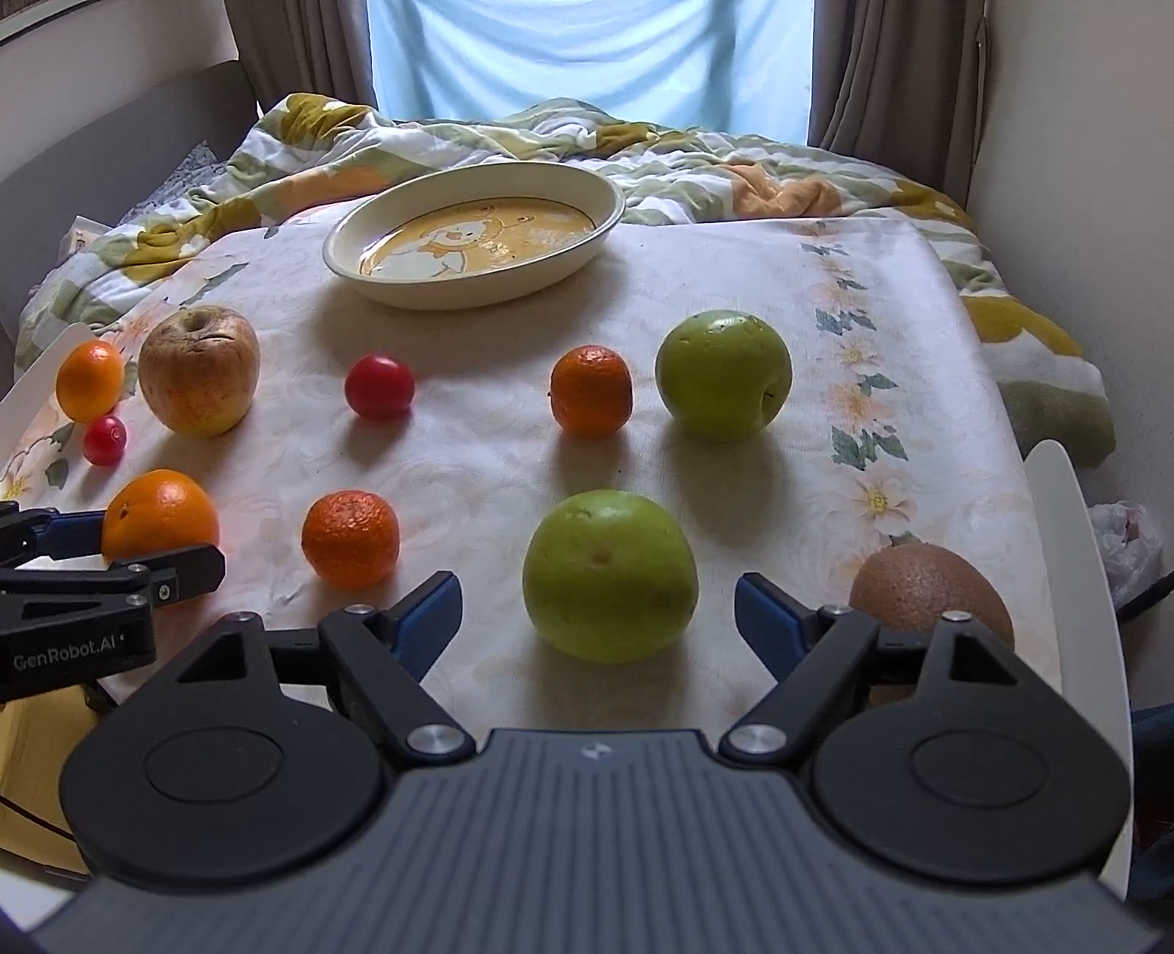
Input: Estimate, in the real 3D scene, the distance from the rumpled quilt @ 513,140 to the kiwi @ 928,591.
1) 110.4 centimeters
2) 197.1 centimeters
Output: 1)
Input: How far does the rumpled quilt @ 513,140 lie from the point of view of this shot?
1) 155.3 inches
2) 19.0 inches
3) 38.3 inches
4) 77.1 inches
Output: 3)
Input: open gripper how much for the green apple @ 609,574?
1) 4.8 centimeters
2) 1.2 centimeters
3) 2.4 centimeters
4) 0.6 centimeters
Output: 1)
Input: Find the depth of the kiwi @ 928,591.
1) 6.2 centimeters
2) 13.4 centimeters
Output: 2)
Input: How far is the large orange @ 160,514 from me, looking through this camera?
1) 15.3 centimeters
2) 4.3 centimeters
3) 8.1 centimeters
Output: 1)
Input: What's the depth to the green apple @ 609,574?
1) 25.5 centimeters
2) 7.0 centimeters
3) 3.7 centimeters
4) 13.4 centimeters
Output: 4)
